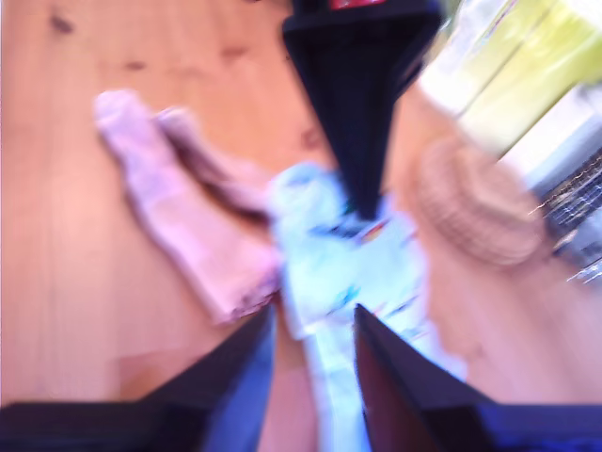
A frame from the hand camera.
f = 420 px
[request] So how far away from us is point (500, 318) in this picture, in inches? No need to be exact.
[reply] 18 in
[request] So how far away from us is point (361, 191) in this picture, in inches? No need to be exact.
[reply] 7 in
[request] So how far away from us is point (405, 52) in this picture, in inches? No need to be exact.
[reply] 6 in
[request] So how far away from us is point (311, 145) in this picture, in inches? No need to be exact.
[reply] 20 in
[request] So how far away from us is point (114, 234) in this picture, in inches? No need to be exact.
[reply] 13 in
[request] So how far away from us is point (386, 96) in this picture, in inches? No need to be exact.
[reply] 7 in
